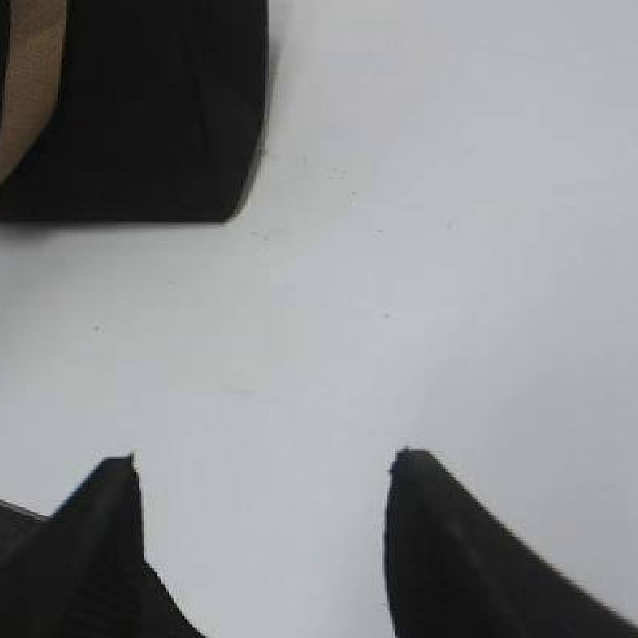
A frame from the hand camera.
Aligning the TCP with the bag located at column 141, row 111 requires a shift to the left.
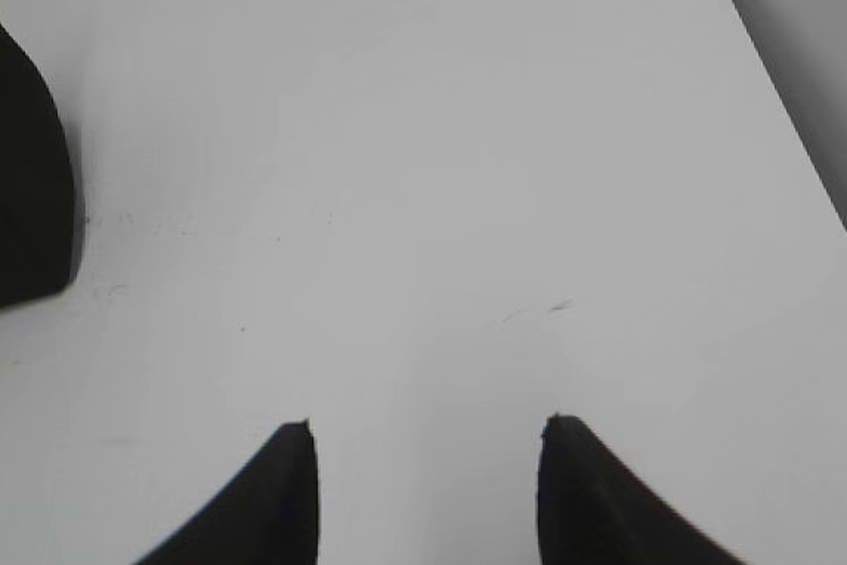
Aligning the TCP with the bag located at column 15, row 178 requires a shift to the left.
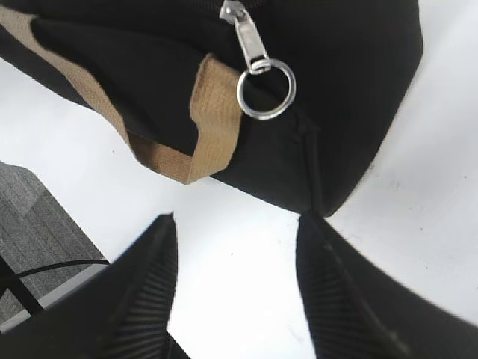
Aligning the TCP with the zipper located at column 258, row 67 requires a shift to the right.
